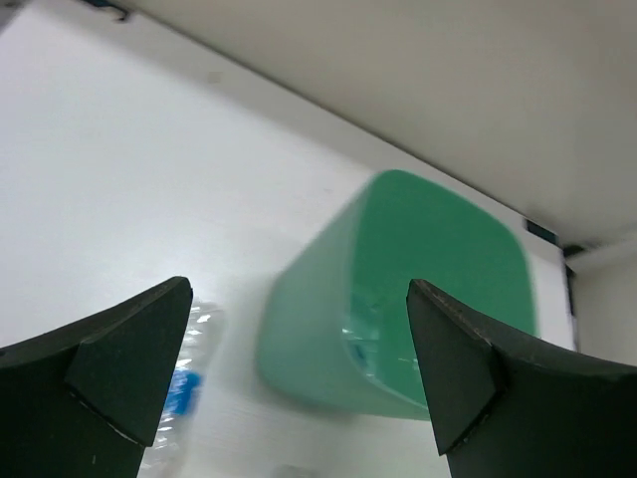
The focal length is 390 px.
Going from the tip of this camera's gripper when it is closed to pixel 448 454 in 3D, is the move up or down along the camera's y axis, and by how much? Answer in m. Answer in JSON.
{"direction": "down", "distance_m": 0.041}

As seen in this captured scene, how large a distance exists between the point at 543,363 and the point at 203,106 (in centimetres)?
62.0

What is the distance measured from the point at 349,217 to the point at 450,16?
15.00 inches

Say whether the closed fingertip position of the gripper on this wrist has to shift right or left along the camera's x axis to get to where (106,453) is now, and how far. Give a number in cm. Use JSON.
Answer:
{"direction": "left", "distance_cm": 4.3}

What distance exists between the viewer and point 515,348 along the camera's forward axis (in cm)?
8.0

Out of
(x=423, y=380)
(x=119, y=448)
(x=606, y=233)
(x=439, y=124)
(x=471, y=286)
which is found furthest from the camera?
(x=606, y=233)

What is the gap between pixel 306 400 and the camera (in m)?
0.502

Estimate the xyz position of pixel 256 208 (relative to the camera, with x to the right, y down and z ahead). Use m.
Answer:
(-0.081, -0.050, 0.577)

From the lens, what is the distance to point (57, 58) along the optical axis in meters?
0.530

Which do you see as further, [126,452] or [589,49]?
[589,49]

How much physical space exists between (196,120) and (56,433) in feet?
1.883

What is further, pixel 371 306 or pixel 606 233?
pixel 606 233

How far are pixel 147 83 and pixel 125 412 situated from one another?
1.925 feet

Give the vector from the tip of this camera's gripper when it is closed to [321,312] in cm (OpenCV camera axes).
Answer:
(1.5, 4.2, 18.1)

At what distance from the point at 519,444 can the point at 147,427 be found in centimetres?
9.7

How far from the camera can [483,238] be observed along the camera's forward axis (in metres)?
0.416

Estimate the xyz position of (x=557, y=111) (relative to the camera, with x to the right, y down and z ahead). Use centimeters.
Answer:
(39.7, -21.2, 62.1)

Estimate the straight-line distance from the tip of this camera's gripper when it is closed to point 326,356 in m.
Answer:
0.190

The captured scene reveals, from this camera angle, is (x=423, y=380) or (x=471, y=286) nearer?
(x=423, y=380)

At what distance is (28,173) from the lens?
46.2 centimetres

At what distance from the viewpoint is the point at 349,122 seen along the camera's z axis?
2.400 ft

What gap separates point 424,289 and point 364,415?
45.7 centimetres

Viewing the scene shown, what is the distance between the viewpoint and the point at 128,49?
584 mm

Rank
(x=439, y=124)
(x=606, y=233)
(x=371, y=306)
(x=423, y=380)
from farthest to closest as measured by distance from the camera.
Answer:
(x=606, y=233)
(x=439, y=124)
(x=371, y=306)
(x=423, y=380)

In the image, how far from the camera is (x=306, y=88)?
0.693m

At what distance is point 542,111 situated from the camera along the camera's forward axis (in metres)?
0.627

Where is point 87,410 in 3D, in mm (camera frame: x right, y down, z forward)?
(-48, 36, 83)
